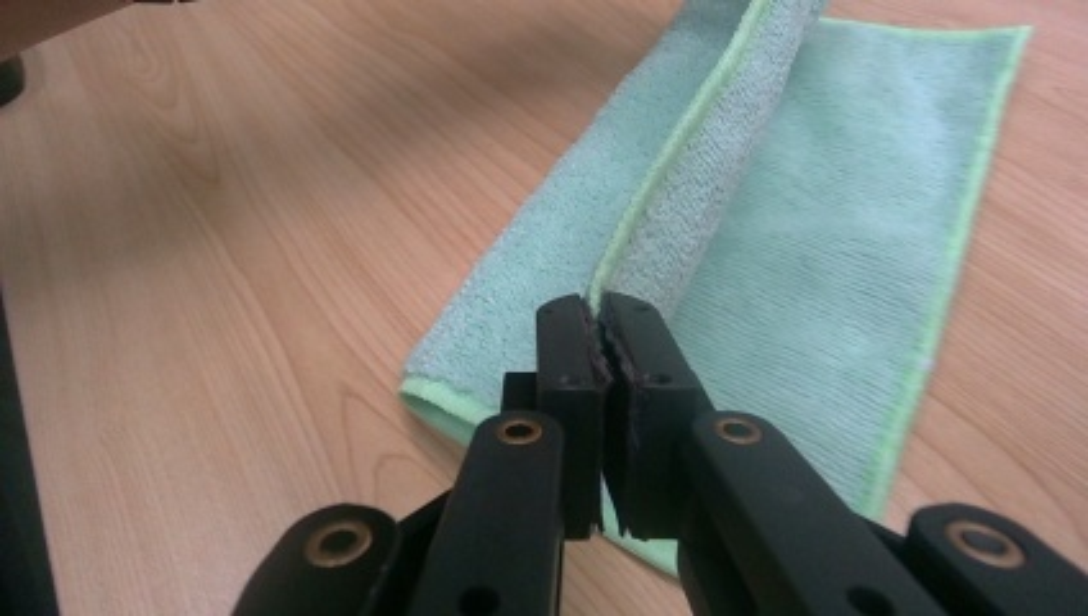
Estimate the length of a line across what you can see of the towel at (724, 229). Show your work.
True size: about 14.1 cm
Edge pixels: (546, 177), (950, 295)
Apparent size = sqrt((950 - 546)^2 + (295 - 177)^2) = 421 px
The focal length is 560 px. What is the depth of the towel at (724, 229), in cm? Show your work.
Distance = focal length * true size / apparent size = 560 * 14.1 / 421 = 18.8 cm
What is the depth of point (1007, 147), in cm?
20.5
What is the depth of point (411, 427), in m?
0.178
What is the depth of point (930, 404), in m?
0.159
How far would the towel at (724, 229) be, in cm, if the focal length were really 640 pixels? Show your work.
Distance = focal length * true size / apparent size = 640 * 14.1 / 421 = 21.4 cm
